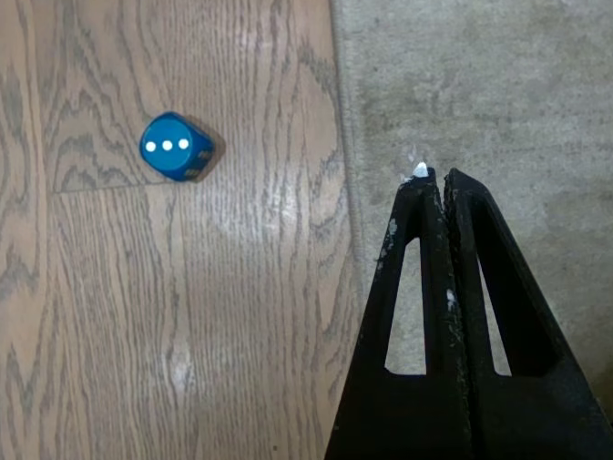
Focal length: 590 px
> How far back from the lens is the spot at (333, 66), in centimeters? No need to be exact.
Somewhere near 56 centimetres.
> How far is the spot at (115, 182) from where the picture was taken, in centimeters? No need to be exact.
Approximately 60 centimetres.
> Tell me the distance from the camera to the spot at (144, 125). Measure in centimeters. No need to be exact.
Close to 59 centimetres.
